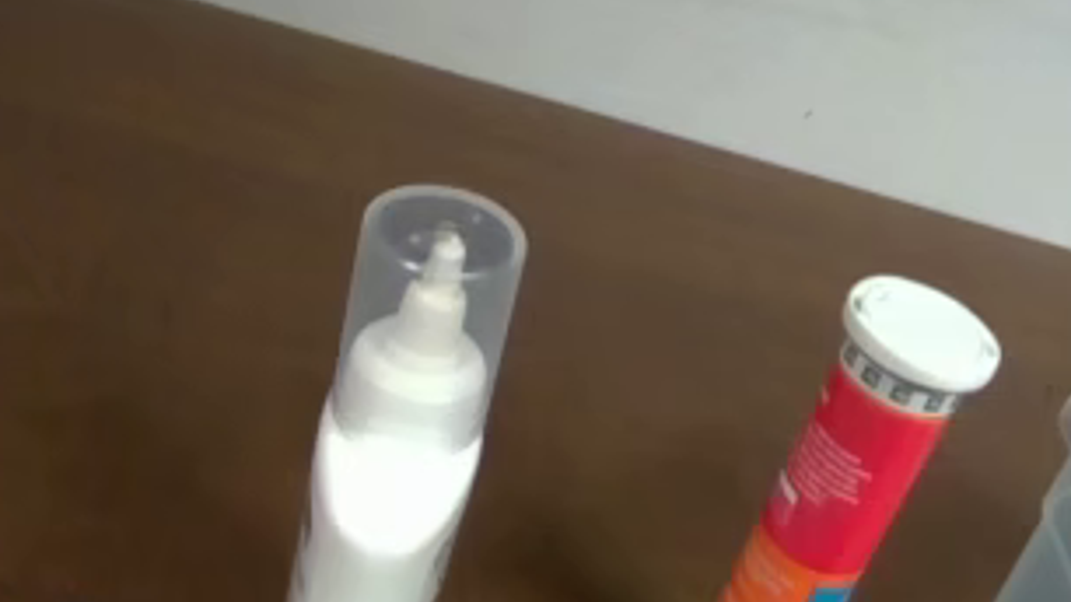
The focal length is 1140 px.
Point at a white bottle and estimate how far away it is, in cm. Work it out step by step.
Pixel: (446, 243)
Edge pixels: (312, 488), (456, 520)
Apparent size = sqrt((456 - 312)^2 + (520 - 488)^2) = 148 px
True size ≈ 2.6 cm
Distance from the camera = focal length * true size / apparent size = 1140 * 2.6 / 148 = 20.0 cm
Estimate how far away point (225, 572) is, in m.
0.297
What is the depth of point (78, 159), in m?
0.432
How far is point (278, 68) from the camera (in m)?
0.546
